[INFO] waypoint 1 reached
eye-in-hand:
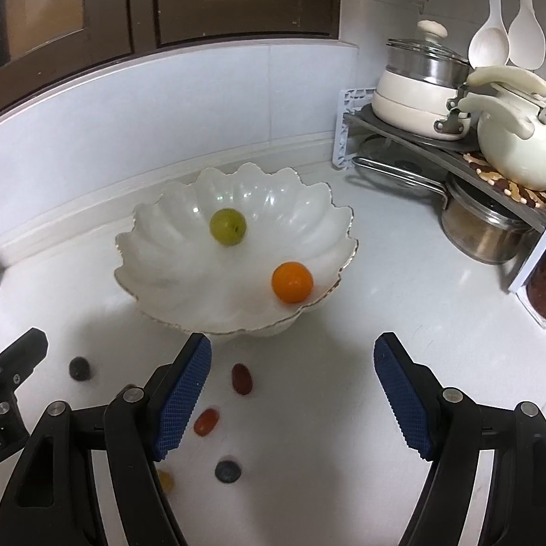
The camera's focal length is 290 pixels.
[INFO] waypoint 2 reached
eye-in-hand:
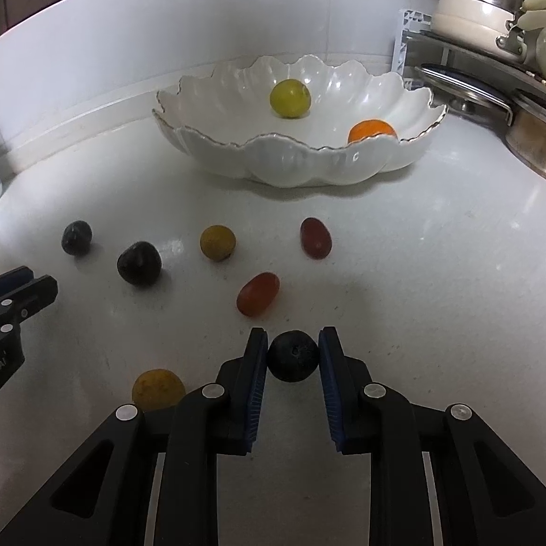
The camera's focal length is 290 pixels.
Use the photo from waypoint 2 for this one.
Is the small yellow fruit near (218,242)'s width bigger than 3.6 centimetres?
No.

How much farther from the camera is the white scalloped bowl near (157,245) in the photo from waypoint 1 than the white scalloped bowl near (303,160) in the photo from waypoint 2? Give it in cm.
18.5 centimetres.

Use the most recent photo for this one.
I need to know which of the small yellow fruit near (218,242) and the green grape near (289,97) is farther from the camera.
The green grape.

